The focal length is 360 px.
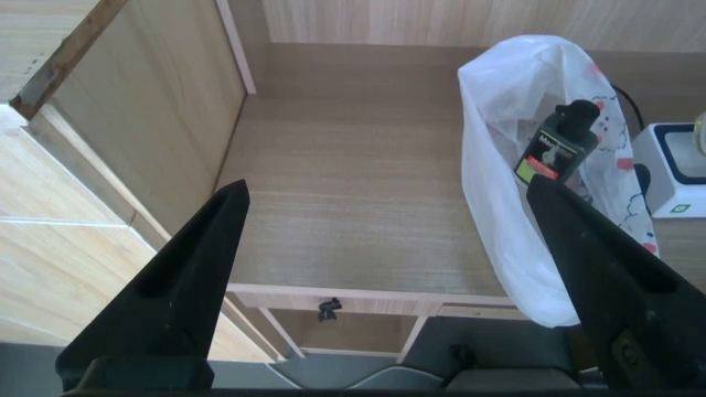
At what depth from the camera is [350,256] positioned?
43.2 centimetres

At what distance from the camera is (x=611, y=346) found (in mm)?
88

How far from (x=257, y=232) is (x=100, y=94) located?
22.2cm

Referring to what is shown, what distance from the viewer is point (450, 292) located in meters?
0.41

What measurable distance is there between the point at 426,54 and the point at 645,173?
0.38m

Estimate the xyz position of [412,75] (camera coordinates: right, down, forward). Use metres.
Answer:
(0.103, -0.220, 0.614)

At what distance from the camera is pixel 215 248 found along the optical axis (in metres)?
0.10

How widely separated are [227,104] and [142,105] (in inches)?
7.74

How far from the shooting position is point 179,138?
0.40 metres

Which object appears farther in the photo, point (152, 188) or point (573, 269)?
point (152, 188)

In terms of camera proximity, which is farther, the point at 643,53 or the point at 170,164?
the point at 643,53

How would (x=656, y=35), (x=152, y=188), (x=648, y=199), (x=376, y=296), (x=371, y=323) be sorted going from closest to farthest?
(x=152, y=188) → (x=376, y=296) → (x=648, y=199) → (x=656, y=35) → (x=371, y=323)

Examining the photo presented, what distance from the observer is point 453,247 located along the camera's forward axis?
1.441 feet

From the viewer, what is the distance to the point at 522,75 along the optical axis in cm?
48.9

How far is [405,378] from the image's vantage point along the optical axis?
3.268 feet

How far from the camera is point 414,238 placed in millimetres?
446

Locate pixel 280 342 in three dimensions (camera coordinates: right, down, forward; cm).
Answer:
(-17.7, 34.4, 91.3)

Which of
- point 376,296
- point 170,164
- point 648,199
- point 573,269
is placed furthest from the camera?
point 648,199

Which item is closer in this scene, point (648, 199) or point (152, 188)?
point (152, 188)

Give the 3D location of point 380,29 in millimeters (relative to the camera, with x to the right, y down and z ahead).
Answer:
(51, -308, 631)

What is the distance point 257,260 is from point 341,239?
0.336 feet

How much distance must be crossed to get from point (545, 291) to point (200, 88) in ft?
1.46

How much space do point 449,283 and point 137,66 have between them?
38.1 centimetres
